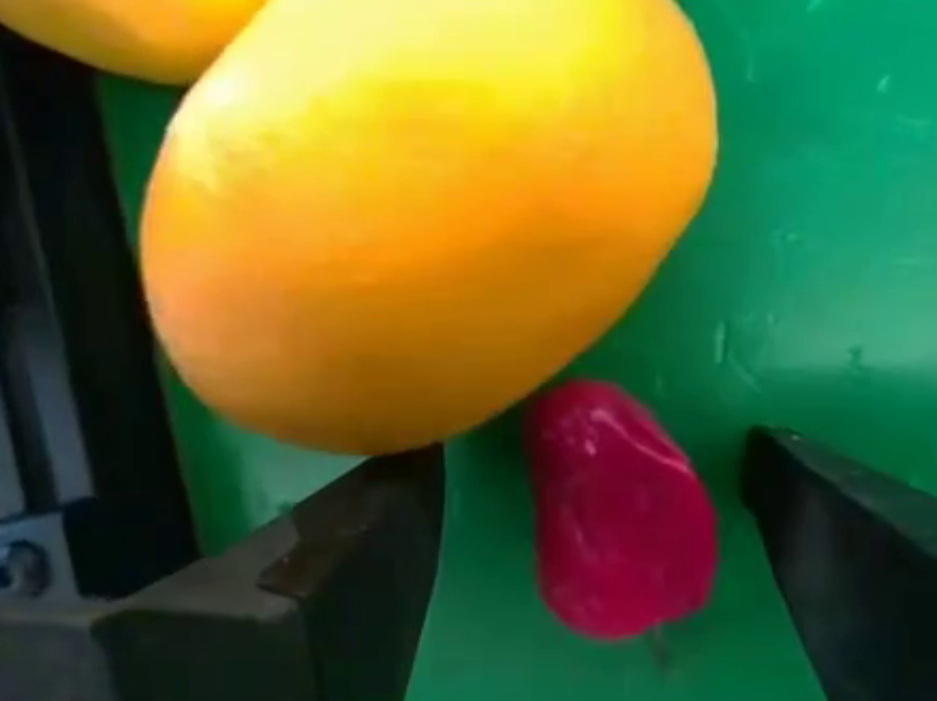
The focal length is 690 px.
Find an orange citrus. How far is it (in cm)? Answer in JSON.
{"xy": [426, 178], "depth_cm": 6.0}
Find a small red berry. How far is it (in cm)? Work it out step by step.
Location: (619, 511)
Endpoints: (608, 384), (637, 632)
Size in the image = √((637 − 608)² + (632 − 384)²) = 250 px
True size ≈ 3.3 cm
Distance = focal length × true size / size in the image = 690 × 3.3 / 250 = 9.1 cm
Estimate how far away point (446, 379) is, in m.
0.070
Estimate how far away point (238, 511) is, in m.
0.119
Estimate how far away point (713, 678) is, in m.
0.110
